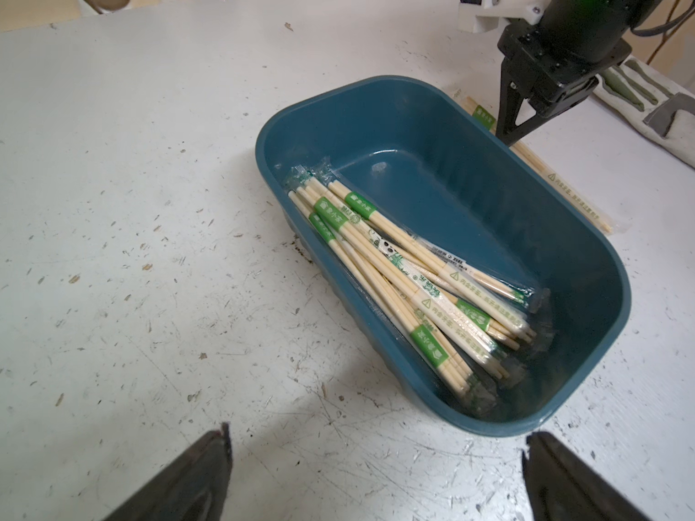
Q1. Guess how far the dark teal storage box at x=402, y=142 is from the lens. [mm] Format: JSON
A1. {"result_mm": 314}

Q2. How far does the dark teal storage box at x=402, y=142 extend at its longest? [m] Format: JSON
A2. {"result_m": 0.26}

